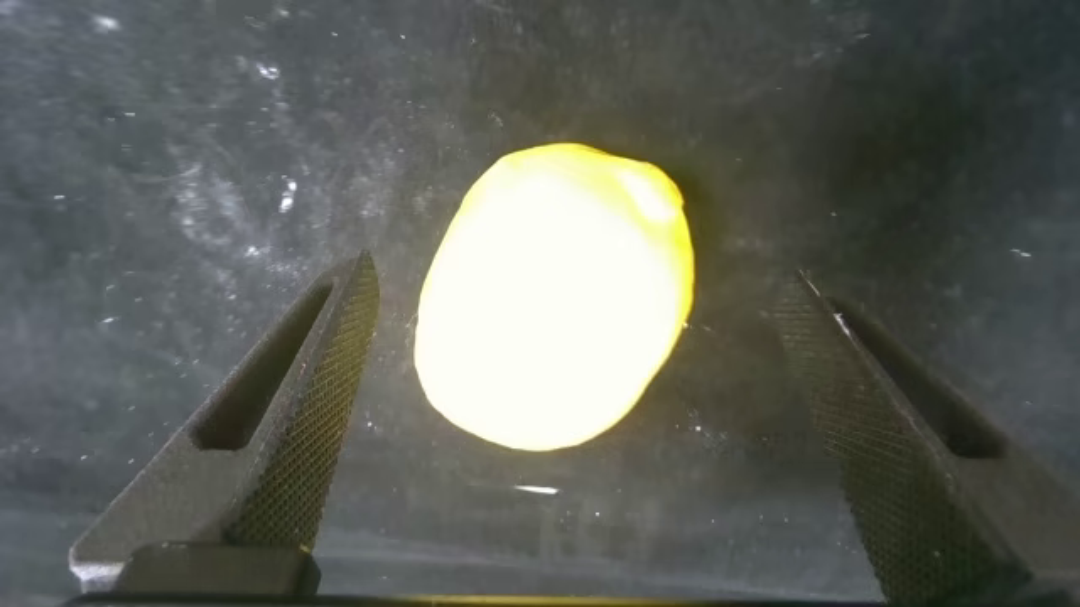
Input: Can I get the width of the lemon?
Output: 0.056 metres
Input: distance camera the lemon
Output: 0.112 metres
